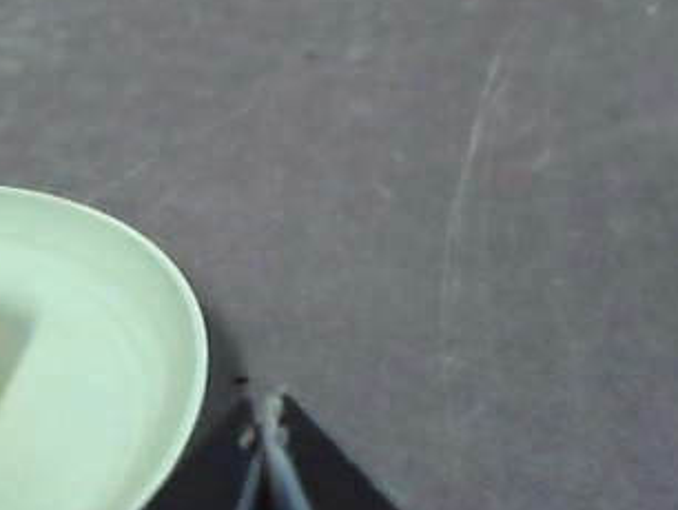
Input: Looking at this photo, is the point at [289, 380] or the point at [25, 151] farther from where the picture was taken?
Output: point at [25, 151]
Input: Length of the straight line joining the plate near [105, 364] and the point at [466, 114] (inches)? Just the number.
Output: 8.9
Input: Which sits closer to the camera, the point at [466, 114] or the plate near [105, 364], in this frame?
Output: plate near [105, 364]
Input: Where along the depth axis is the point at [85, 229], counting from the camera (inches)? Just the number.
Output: 13.3
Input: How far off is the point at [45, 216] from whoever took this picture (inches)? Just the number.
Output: 13.5
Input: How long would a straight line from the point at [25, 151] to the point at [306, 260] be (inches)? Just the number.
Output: 5.7
